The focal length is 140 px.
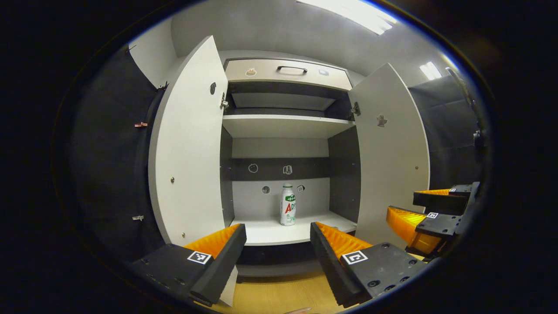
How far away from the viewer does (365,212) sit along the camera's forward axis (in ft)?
1.281

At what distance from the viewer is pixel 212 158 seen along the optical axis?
1.077 feet

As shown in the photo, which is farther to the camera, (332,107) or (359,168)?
(332,107)

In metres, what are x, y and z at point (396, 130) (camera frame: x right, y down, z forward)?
(0.316, -0.087, 0.267)

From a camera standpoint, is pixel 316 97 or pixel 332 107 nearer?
pixel 316 97

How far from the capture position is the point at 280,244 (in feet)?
1.265

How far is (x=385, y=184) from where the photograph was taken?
313mm

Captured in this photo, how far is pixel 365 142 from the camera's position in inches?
16.19

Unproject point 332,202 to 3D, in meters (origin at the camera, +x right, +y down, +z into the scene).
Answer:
(0.291, 0.262, 0.671)

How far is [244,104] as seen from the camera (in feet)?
2.066

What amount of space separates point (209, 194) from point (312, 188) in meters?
0.535

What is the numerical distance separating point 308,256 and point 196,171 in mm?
652

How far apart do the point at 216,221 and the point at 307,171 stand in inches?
20.13

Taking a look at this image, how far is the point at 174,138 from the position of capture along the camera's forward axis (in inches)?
6.33

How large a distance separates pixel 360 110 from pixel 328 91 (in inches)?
6.39

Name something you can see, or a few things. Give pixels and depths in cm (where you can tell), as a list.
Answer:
- wooden floor (279, 294)
- white bottle (287, 204): 53.4 cm
- dark handle (291, 69): 44.0 cm

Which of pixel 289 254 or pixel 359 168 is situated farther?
pixel 289 254

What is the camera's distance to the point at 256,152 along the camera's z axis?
67.6 cm
